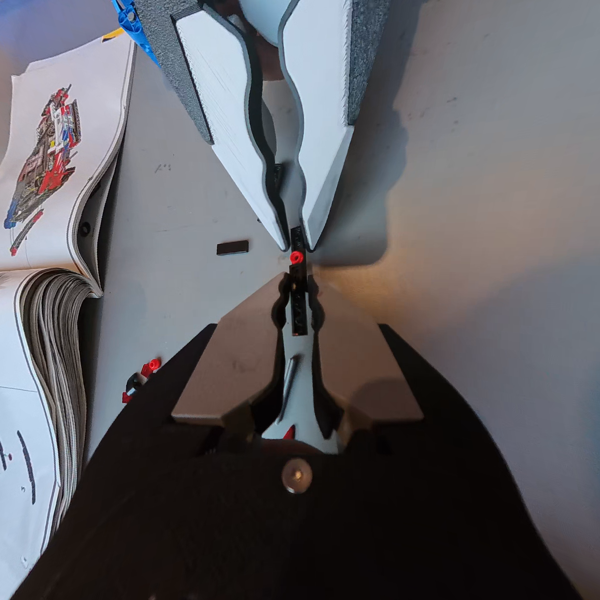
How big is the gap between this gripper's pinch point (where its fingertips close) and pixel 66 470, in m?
0.23

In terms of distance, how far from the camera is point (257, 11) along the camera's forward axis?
4.09 inches

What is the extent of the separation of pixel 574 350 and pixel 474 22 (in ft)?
0.59

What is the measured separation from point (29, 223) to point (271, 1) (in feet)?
0.84

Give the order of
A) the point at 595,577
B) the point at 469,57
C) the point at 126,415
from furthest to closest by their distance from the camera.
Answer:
1. the point at 469,57
2. the point at 595,577
3. the point at 126,415

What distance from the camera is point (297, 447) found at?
5.65 inches

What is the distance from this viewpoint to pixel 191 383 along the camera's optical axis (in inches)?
2.87

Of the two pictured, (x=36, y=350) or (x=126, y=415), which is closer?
(x=126, y=415)

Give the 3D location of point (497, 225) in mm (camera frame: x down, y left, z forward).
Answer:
(-37, -99, 125)

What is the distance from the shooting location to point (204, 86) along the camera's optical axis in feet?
0.34

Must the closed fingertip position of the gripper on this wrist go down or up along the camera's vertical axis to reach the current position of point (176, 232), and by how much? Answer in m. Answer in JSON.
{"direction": "up", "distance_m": 0.037}

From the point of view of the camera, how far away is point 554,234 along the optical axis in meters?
0.12

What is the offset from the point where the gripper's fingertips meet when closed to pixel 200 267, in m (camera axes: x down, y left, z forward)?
(-0.009, 0.073, 0.032)

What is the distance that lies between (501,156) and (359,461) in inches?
6.26

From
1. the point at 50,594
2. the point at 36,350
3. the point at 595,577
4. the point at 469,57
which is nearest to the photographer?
the point at 50,594

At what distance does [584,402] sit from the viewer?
0.11 metres

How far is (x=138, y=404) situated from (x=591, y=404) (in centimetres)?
17.2

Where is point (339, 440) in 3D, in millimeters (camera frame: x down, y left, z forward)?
(75, -21, 135)

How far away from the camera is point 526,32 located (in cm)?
13.1

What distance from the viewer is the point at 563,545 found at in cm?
10.4

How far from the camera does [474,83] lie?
0.448 feet

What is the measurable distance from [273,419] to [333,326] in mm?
38

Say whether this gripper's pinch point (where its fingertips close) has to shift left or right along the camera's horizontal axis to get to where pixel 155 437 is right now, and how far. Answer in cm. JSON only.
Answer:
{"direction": "left", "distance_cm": 3.4}

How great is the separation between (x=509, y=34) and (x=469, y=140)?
0.06 metres

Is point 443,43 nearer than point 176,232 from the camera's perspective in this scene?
Yes

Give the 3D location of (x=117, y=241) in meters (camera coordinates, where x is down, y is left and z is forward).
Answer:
(-0.050, 0.157, 0.217)
